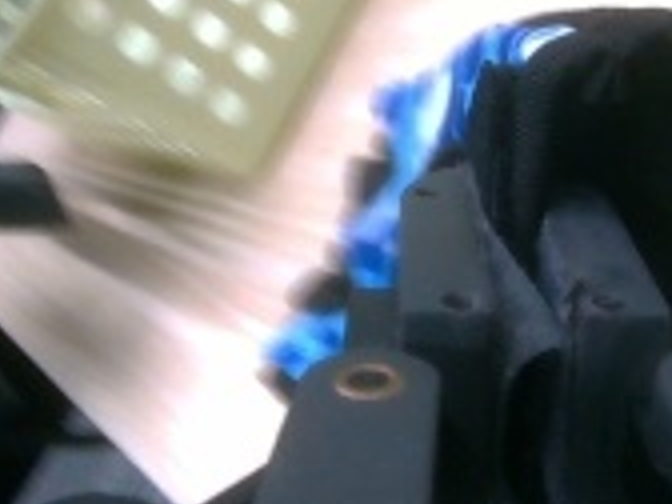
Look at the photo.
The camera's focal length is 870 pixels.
* **depth at pixel (154, 294):** 11 inches
* **pixel (394, 390) camera depth:** 3 inches
* **pixel (178, 14) rearward offset from pixel (638, 138):** 5 inches
* **distance from camera to pixel (198, 202):** 11 inches
